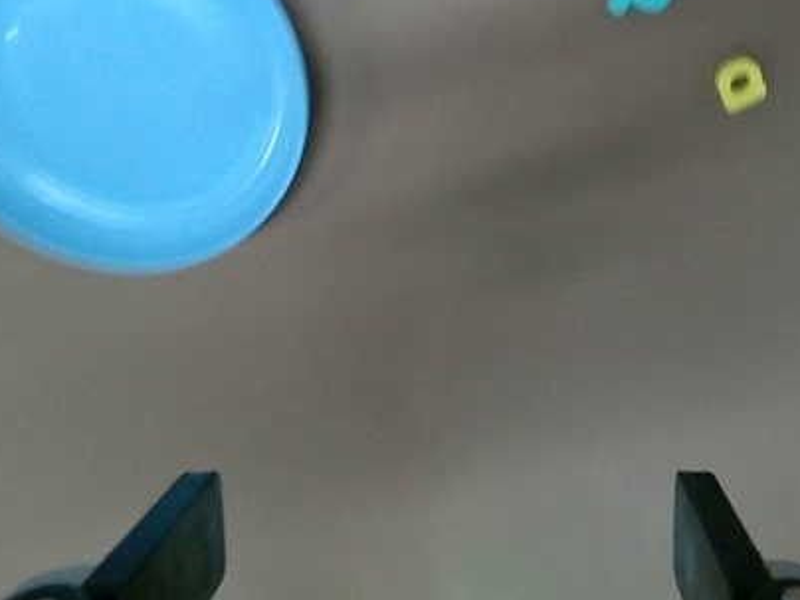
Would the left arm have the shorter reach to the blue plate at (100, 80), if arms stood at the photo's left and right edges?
yes

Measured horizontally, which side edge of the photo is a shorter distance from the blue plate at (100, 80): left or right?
left

